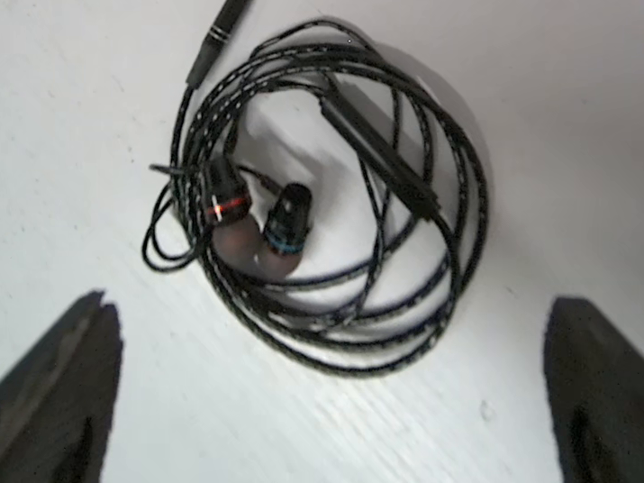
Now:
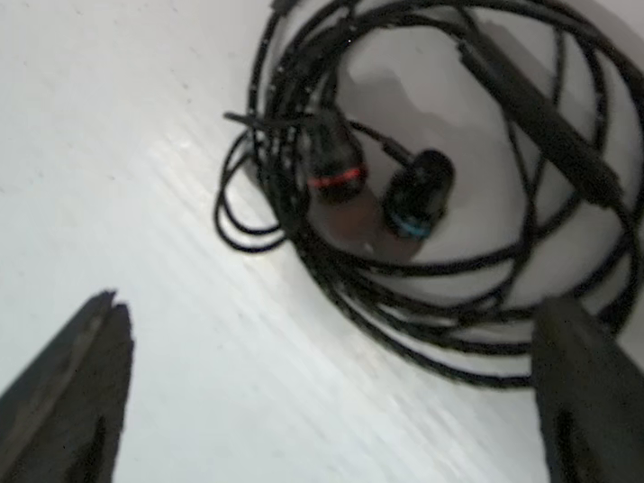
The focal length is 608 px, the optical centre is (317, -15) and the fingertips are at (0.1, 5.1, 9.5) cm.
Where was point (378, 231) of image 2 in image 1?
[263, 252]
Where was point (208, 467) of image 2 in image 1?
[149, 468]
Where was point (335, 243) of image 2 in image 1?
[233, 265]
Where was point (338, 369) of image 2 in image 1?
[245, 374]
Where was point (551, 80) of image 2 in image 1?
[391, 126]
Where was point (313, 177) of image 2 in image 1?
[211, 208]
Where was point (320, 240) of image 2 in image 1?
[222, 263]
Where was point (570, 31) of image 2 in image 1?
[404, 90]
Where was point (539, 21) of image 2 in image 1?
[381, 82]
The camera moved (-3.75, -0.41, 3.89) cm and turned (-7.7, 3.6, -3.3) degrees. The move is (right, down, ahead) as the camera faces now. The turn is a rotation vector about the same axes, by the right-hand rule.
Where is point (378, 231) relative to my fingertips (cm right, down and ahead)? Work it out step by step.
Match in image 1: (263, 252)
Lens distortion: small
Without the rotation = (263, 252) rotated by (7.7, -3.6, 3.3) degrees = (215, 157)
Parallax in x = 215 - 378 = -163 px
Pixels from centre = 215 - 317 = -102 px
Depth = (focal length × move right - pixels from centre × move ahead) / parallax = (608 × (-3.75) - (-102) × 3.89) / (-163) = (-2280 - (-396.78)) / (-163) = -1883.22 / (-163) = 11.6 cm
Right of the camera ≈ 1.1 cm
Down from the camera ≈ 4.3 cm
From the fingertips = (right, down, depth) - fingertips = (1.1, 4.3, 11.6) - (0.1, 5.1, 9.5) = (1.0, -0.8, 2.1) cm
Between the fingers? no
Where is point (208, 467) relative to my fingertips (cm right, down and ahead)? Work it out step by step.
Match in image 1: (149, 468)
Lens distortion: small
Without the rotation = (149, 468) rotated by (7.7, -3.6, 3.3) degrees = (101, 344)
Parallax in y = 344 - 467 = -123 px
Pixels from centre = 344 - (-15) = 359 px
Depth = (focal length × move down - pixels from centre × move ahead) / parallax = (608 × (-0.41) - 359 × 3.89) / (-123) = (-249.28 - 1396.51) / (-123) = -1645.79 / (-123) = 13.4 cm
Right of the camera ≈ -2.4 cm
Down from the camera ≈ 9.9 cm
From the fingertips = (right, down, depth) - fingertips = (-2.4, 9.9, 13.4) - (0.1, 5.1, 9.5) = (-2.5, 4.8, 3.9) cm
Between the fingers? no
